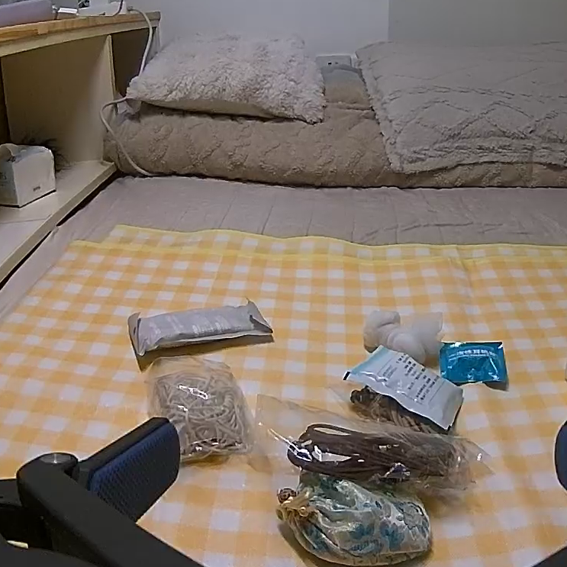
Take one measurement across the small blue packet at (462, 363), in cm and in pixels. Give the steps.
True size ≈ 6.4 cm
Opposite edges: (439, 363), (505, 363)
Size in the image = 505 - 439 = 66 px
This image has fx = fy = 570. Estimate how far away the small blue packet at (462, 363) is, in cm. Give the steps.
Depth = focal length * true size / size in the image = 570 * 6.4 / 66 = 55.3 cm
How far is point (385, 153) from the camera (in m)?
1.033
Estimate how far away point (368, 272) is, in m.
0.731
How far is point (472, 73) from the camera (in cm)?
113.9
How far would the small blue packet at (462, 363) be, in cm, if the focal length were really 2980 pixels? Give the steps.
Depth = focal length * true size / size in the image = 2980 * 6.4 / 66 = 289.0 cm
